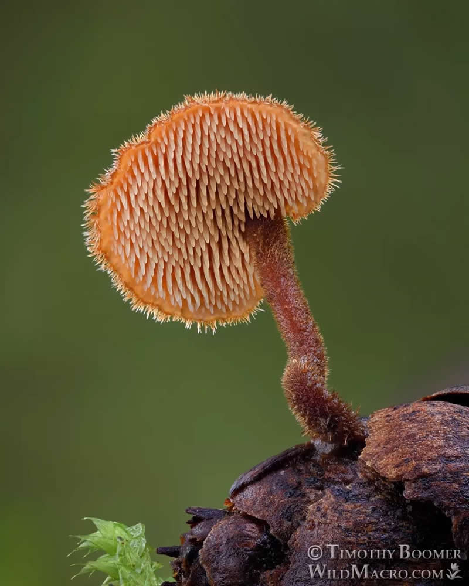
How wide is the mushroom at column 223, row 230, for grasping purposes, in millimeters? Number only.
18

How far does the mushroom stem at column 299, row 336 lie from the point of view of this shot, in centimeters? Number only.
6.4

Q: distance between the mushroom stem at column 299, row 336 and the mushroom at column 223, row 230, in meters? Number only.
0.011

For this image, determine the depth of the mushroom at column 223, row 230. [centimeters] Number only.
7.0

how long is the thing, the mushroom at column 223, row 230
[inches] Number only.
1.1

